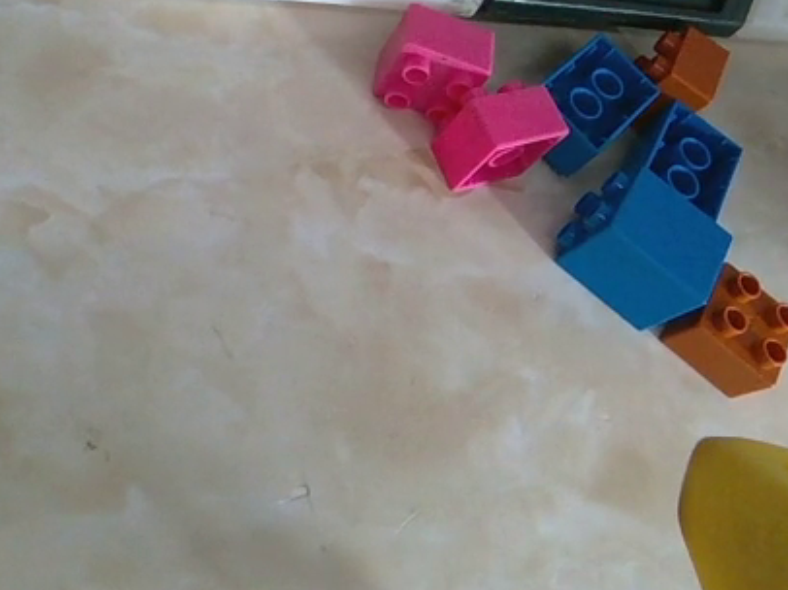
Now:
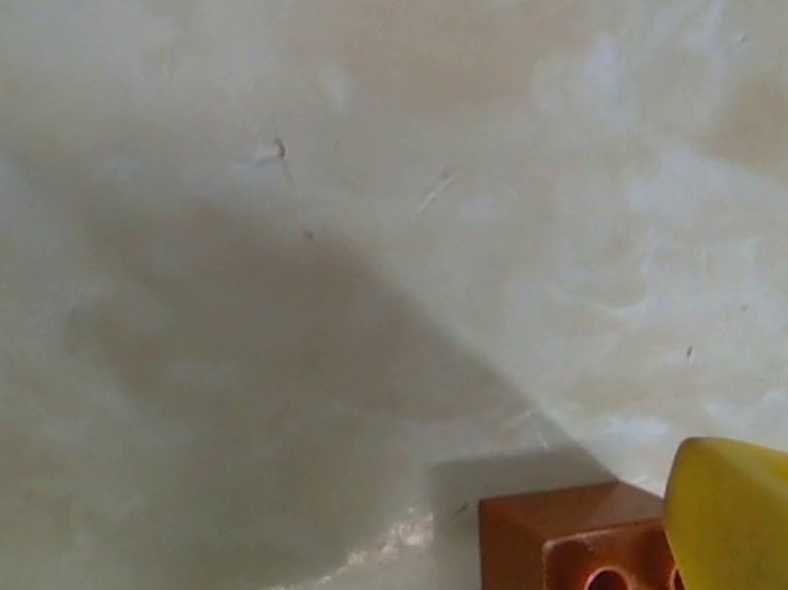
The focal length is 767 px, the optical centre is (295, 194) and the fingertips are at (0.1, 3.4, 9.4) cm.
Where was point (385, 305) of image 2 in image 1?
out of view
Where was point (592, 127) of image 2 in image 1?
[509, 479]
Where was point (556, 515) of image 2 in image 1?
out of view
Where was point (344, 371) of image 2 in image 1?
out of view
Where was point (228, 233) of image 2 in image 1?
[273, 546]
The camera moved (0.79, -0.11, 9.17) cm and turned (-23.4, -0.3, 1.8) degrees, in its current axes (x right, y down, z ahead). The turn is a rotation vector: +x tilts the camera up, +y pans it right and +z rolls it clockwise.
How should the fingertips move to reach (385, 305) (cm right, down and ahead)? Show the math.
Same point in image 1: out of view, so can't triangulate
Estimated depth ≈ 13.4 cm
Right of the camera = (x - centre x) × depth / focal length = (385 - 295) × 13.4 / 767 = 1.6 cm
Down from the camera = (y - centre y) × depth / focal length = (305 - 194) × 13.4 / 767 = 1.9 cm
From the fingertips = (right, down, depth) - fingertips = (1.6, 1.9, 13.4) - (0.1, 3.4, 9.4) = (1.5, -1.5, 4.0) cm
Between the fingers? no
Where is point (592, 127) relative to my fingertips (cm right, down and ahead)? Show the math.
Same point in image 1: (509, 479)
Lens distortion: small
Without the rotation = (509, 479) rotated by (23.4, 0.3, -1.8) degrees = (504, 147)
Parallax in x = 504 - 592 = -88 px
Pixels from centre = 504 - 295 = 209 px
Depth = (focal length × move right - pixels from centre × move ahead) / parallax = (767 × 0.79 - 209 × 9.17) / (-88) = (605.93 - 1916.53) / (-88) = -1310.6 / (-88) = 14.9 cm
Right of the camera = (x - centre x) × depth / focal length = (592 - 295) × 14.9 / 767 = 5.8 cm
Down from the camera = (y - centre y) × depth / focal length = (127 - 194) × 14.9 / 767 = -1.3 cm
From the fingertips = (right, down, depth) - fingertips = (5.8, -1.3, 14.9) - (0.1, 3.4, 9.4) = (5.7, -4.7, 5.5) cm
Between the fingers? no
